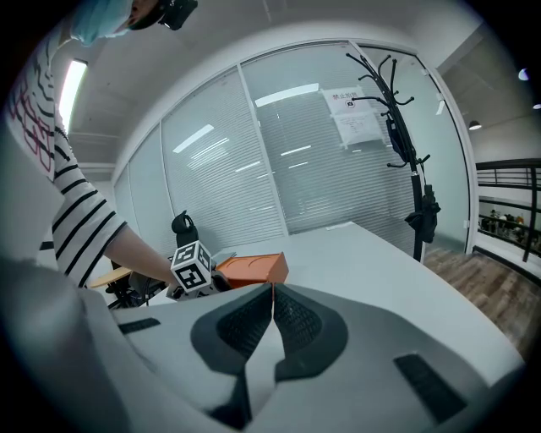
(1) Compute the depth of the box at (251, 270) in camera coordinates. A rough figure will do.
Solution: 39 centimetres.
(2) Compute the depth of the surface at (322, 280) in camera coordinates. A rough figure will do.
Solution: 35 centimetres.
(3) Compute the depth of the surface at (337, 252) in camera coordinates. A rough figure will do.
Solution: 47 centimetres.
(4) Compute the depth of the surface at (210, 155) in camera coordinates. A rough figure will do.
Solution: 96 centimetres.
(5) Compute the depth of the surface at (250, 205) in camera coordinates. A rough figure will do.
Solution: 95 centimetres.
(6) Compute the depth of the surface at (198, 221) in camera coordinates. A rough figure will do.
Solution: 110 centimetres.
